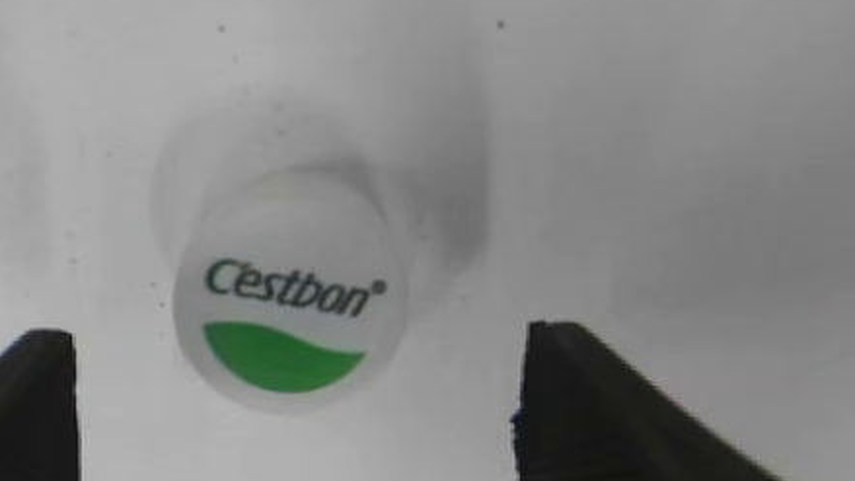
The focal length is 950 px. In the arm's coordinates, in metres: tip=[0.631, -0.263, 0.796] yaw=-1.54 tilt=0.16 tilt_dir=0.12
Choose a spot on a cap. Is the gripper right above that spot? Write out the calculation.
Cap: pixel (285, 293)
Where the gripper would land: (305, 400)
Gap right in the image ≈ -0.003 m
Gap up in the image ≈ 0.015 m
Image right, in the arm's axes = (cos(yaw), sin(yaw)) = (cos(-1.54), sin(-1.54)) = (0.031, -1.000)
Image up, in the arm's axes = (-sin(yaw), cos(yaw)) = (1.000, 0.031)
Move = gap right × image right + gap up × image up = -0.003 × (0.031, -1.000) + 0.015 × (1.000, 0.031) = (0.015, 0.003) m
Target = tip + move = (0.631, -0.263) + (0.015, 0.003) = (0.646, -0.260) m
Distance to move = √(0.015² + 0.003²) = 0.015 m
Lined up (within 0.02 m)? 0.015 < 0.02, so yes
